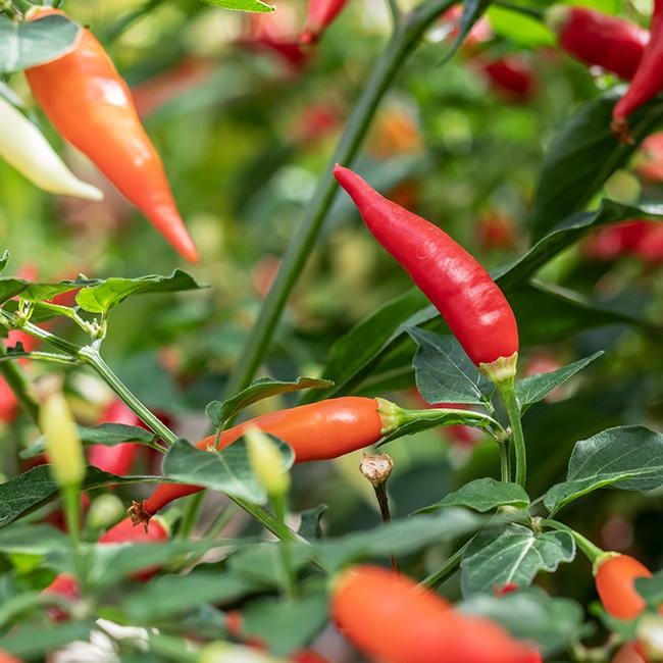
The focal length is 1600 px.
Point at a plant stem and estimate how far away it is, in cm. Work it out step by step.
Position in the image: (515, 427)
Endpoints: (506, 379), (523, 487)
Apparent size = sqrt((523 - 506)^2 + (487 - 379)^2) = 109 px
True size ≈ 1.9 cm
Depth = focal length * true size / apparent size = 1600 * 1.9 / 109 = 27.9 cm
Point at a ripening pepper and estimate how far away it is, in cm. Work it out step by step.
Position in the image: (300, 435)
Endpoints: (131, 510), (390, 404)
Apparent size = sqrt((390 - 131)^2 + (510 - 404)^2) = 280 px
True size ≈ 5.0 cm
Depth = focal length * true size / apparent size = 1600 * 5.0 / 280 = 28.6 cm
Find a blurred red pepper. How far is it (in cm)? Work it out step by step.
Position in the image: (107, 130)
Endpoints: (30, 13), (195, 262)
Apparent size = sqrt((195 - 30)^2 + (262 - 13)^2) = 299 px
True size ≈ 5.9 cm
Depth = focal length * true size / apparent size = 1600 * 5.9 / 299 = 31.6 cm
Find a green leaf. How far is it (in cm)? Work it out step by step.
Position in the image: (397, 538)
Endpoints: (319, 556), (482, 517)
Apparent size = sqrt((482 - 319)^2 + (556 - 517)^2) = 168 px
True size ≈ 2.4 cm
Depth = focal length * true size / apparent size = 1600 * 2.4 / 168 = 22.9 cm
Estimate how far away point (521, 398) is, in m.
0.296
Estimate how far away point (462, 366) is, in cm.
30.5
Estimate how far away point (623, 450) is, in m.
0.284
